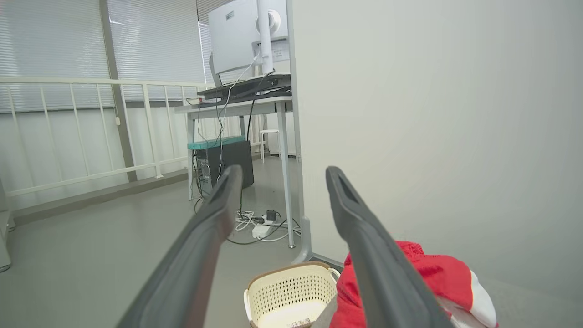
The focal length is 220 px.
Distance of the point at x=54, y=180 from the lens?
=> 1.85 meters
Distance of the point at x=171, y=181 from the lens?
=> 2.47 meters
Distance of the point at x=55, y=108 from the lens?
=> 1.78 meters
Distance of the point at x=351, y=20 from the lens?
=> 0.71 meters
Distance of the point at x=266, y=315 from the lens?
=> 0.70 meters
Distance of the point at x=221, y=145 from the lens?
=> 1.74 meters
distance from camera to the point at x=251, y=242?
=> 1.30 meters
